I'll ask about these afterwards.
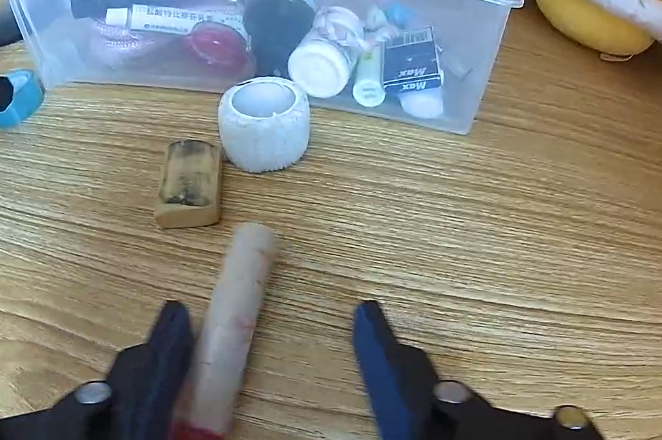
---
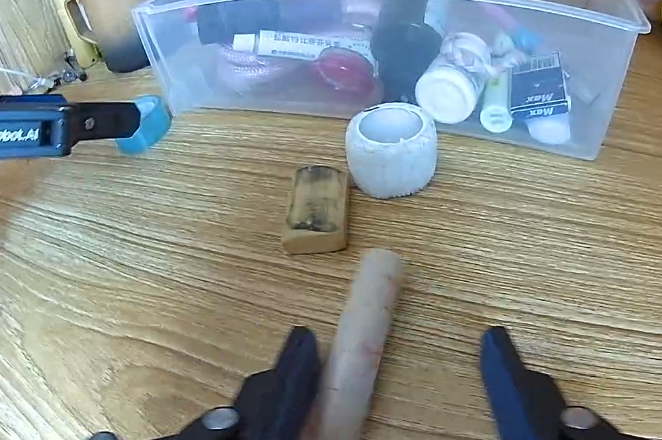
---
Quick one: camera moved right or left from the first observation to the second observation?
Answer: left
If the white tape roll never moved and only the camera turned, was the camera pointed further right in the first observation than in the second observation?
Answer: yes
